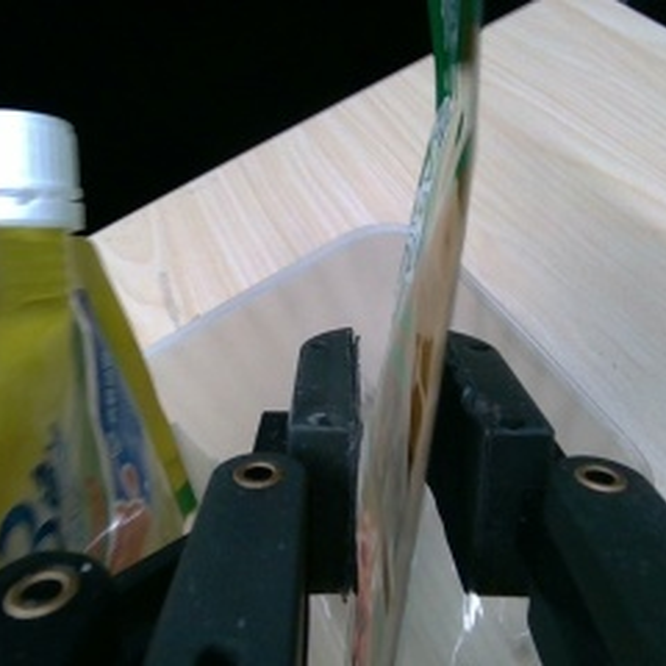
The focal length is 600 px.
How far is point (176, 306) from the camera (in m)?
0.346
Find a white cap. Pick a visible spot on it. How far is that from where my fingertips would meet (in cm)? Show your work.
Where the fingertips would meet: at (379, 379), depth ≈ 11.2 cm
White cap: at (15, 145), depth ≈ 11.3 cm
Forward = object depth - fingertip depth = 11.3 - 11.2 = 0.1 cm
Right of the fingertips ≈ -6.9 cm
Down from the fingertips ≈ -4.4 cm
Straight-line distance = sqrt(forward^2 + right^2 + down^2) = sqrt(0.1^2 + (-6.9)^2 + (-4.4)^2) = 8.2 cm
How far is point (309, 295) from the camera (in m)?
0.230
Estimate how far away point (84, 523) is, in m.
0.112
